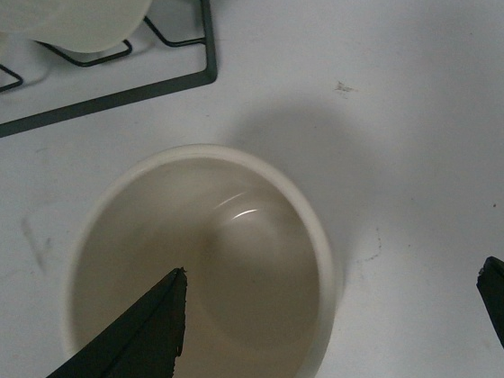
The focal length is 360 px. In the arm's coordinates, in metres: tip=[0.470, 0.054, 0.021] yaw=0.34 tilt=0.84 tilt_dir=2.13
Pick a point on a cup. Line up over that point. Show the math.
Cup: at (209, 210)
Going straight down, the gripper lands at: (321, 272)
Offset right in the picture ≈ -0.074 m
Offset up in the picture ≈ 0.039 m
Picture right, in the arm's axes = (cos(yaw), sin(yaw)) = (cos(0.34), sin(0.34)) = (0.943, 0.333)
Picture up, in the arm's axes = (-sin(yaw), cos(yaw)) = (-0.333, 0.943)
Move = offset right × picture right + offset up × picture up = -0.074 × (0.943, 0.333) + 0.039 × (-0.333, 0.943) = (-0.083, 0.012) m
Goal = tip + move = (0.470, 0.054) + (-0.083, 0.012) = (0.387, 0.066) m
Length of the move = √((-0.083)² + 0.012²) = 0.084 m
Lined up before moving (within 0.02 m)? 0.084 ≥ 0.02, so no
